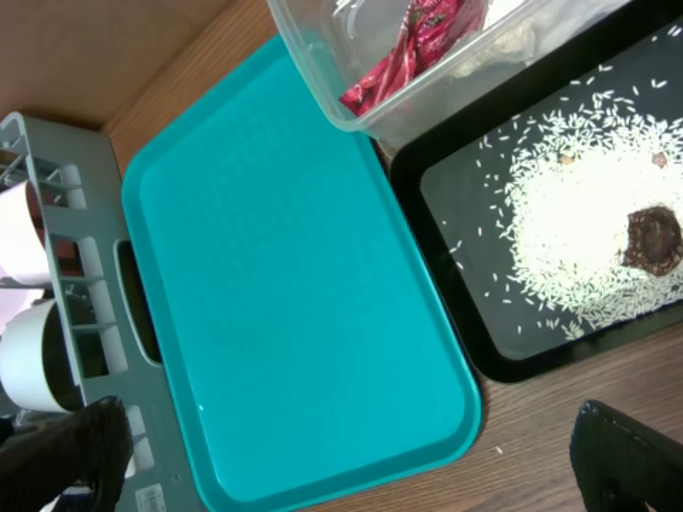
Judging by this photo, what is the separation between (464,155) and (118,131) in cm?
44.7

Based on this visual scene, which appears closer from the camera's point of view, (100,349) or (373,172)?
(373,172)

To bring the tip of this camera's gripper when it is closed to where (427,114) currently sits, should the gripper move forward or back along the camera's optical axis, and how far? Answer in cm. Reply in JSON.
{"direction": "forward", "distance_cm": 22.5}

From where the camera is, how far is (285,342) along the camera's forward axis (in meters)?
0.434

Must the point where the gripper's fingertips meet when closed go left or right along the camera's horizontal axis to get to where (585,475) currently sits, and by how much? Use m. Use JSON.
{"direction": "right", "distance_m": 0.047}

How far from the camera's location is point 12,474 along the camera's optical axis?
6.4 cm

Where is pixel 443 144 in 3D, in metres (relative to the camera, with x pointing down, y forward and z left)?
(-0.087, 0.357, -0.079)

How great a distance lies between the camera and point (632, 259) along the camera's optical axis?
300 millimetres

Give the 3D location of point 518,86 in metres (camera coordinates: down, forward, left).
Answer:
(-0.120, 0.322, -0.125)

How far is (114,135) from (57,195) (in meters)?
0.129

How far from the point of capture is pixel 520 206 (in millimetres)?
339

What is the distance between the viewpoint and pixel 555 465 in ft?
1.043

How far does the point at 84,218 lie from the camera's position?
19.90 inches

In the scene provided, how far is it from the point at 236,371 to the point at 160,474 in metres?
0.114

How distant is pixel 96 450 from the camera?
0.084 m

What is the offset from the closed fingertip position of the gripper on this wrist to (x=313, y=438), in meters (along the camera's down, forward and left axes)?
(0.128, 0.317, 0.026)

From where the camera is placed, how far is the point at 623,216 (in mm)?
305

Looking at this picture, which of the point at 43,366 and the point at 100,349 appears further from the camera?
the point at 100,349

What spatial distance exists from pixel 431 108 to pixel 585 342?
0.191 metres

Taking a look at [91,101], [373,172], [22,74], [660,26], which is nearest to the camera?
[660,26]

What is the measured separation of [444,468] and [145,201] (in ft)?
1.407

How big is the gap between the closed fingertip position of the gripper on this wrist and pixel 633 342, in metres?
0.282

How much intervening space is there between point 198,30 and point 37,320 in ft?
1.147

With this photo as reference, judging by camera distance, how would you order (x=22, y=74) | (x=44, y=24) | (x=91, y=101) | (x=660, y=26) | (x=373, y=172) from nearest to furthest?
(x=660, y=26) < (x=373, y=172) < (x=44, y=24) < (x=22, y=74) < (x=91, y=101)

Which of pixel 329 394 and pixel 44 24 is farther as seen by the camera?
pixel 44 24

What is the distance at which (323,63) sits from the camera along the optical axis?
355 millimetres

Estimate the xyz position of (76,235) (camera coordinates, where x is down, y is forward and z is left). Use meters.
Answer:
(-0.022, 0.487, 0.279)
